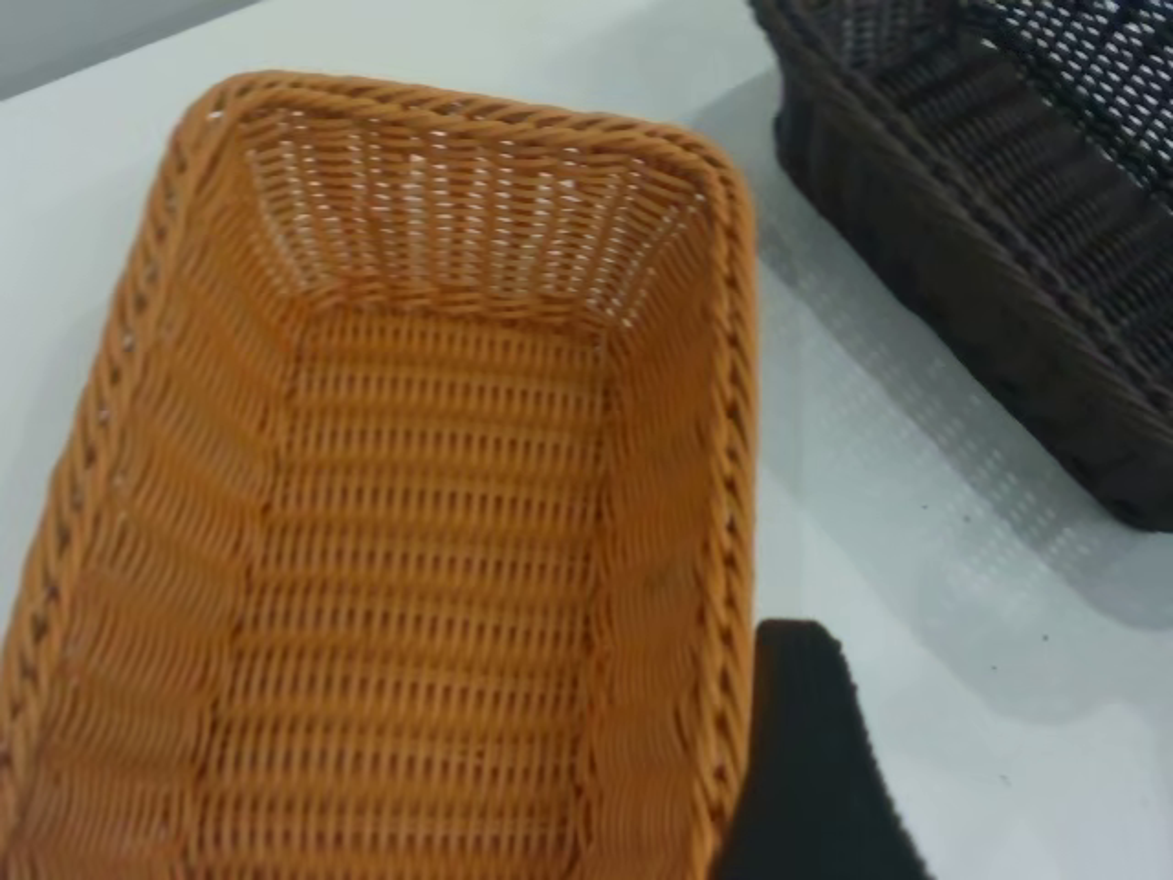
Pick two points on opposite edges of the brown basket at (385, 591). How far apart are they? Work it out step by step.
Physical span ≈ 20.6 cm
Edge pixels: (54, 476), (750, 476)
Span in pixels = 750 − 54 = 696 px
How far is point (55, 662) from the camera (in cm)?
30.7
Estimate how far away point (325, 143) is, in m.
0.41
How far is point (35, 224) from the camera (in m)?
0.47
